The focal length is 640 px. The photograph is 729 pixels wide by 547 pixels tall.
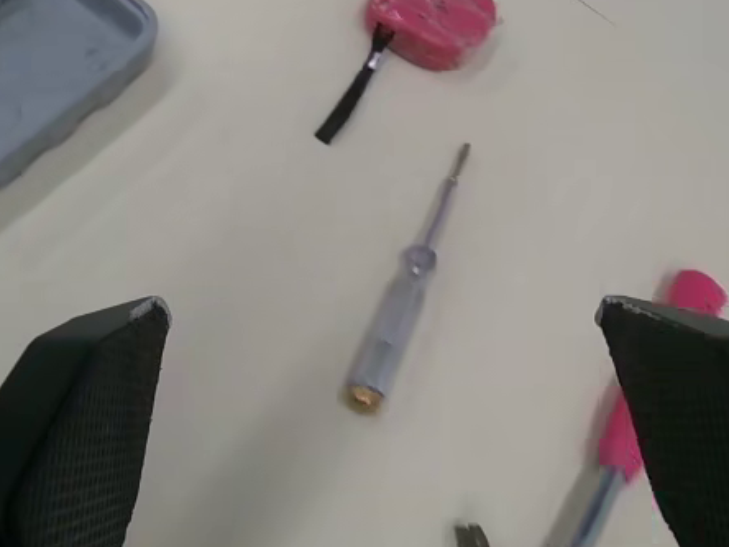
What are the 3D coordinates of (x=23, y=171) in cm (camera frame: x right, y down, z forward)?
(-12.7, -3.8, 23.1)

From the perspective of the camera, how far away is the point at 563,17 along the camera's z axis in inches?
13.66

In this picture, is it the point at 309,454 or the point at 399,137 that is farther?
the point at 399,137

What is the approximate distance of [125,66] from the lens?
241 mm

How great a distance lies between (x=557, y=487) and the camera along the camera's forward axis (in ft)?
0.80

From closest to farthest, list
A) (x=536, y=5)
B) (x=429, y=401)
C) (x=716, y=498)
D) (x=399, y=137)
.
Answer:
(x=716, y=498)
(x=429, y=401)
(x=399, y=137)
(x=536, y=5)

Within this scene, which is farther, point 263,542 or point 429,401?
point 429,401

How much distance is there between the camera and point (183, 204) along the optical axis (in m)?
0.25

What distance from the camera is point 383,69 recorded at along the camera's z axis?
0.30 m

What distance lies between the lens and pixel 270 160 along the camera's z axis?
0.26 metres

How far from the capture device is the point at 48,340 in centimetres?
7.5

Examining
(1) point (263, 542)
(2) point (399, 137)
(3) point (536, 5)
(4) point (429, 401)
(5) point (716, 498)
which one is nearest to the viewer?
(5) point (716, 498)

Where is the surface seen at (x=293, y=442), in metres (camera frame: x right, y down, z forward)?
(-0.025, 0.059, 0.225)

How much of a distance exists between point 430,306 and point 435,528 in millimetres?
82

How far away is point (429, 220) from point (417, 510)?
0.12 meters

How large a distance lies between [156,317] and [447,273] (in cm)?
18.0

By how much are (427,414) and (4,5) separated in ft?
0.76

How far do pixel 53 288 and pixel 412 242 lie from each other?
0.14m

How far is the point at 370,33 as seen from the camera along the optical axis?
12.00 inches

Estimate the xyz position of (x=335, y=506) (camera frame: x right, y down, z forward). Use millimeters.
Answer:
(-10, 80, 221)

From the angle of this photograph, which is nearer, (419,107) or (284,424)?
(284,424)

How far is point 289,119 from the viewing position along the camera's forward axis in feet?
0.90

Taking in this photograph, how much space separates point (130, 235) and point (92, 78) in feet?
0.20
